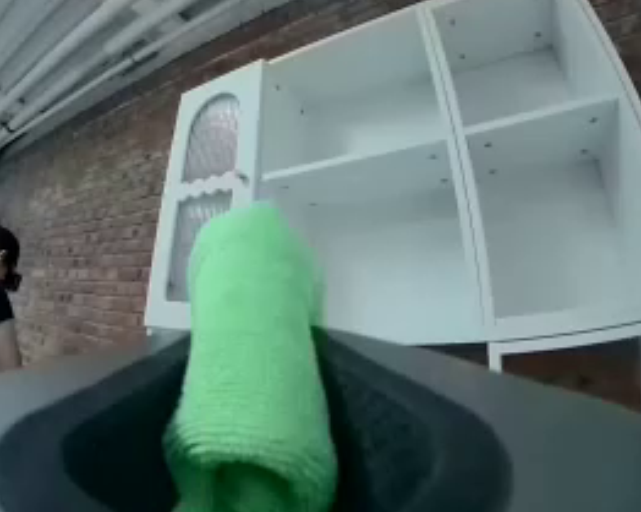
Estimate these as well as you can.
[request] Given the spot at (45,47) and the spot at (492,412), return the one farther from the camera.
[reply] the spot at (45,47)
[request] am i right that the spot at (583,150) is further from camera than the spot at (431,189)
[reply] nope
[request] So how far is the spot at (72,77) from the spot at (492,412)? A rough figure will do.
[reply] roughly 2432 mm
